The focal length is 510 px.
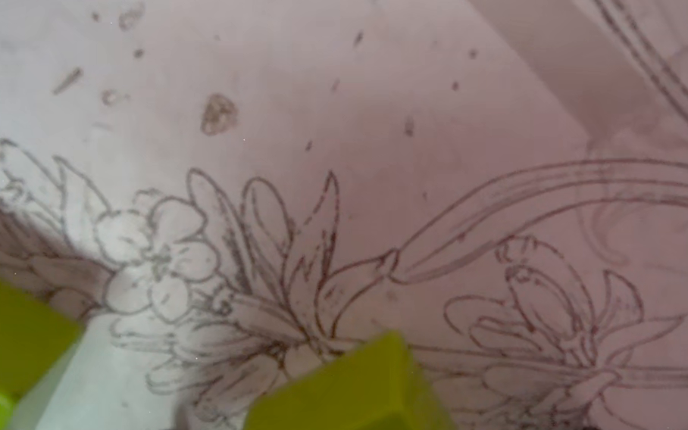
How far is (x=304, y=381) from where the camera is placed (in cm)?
9.4

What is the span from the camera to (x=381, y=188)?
0.08 m

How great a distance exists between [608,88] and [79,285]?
0.09m

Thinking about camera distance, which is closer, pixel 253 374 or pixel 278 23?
pixel 278 23

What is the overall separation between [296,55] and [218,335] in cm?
4.8

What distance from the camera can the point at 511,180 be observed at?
0.08 metres

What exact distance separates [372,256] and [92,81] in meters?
0.05

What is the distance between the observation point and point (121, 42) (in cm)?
7.9

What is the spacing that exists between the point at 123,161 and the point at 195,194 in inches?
0.49

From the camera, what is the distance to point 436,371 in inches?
3.71

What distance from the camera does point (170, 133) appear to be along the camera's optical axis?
0.273 ft

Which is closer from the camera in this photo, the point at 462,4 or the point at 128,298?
the point at 462,4

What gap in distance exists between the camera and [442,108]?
0.258 ft

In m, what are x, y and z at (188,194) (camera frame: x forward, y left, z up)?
(0.086, 0.025, 0.004)

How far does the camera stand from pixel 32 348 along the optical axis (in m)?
0.09

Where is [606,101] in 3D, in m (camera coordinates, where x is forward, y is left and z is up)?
(0.076, -0.041, 0.017)

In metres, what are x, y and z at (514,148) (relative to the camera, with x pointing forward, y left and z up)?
(0.080, -0.028, 0.010)

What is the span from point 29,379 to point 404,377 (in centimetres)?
5.7

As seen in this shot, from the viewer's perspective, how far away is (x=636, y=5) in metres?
0.07
